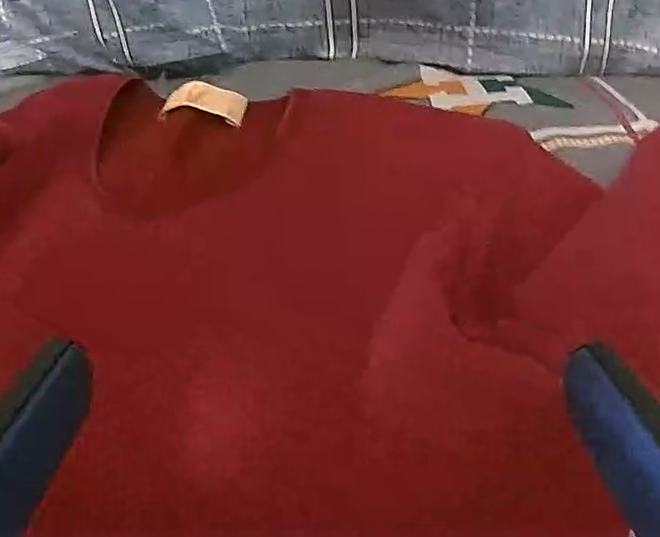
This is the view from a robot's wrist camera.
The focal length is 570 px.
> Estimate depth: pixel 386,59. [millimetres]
roughly 299 millimetres
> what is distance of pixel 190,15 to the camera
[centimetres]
roughly 29.6 centimetres
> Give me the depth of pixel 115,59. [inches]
roughly 12.3 inches
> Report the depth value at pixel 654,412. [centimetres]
roughly 8.2 centimetres
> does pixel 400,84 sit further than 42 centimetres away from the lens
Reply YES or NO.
NO
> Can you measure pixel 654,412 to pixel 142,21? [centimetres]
roughly 31.9 centimetres
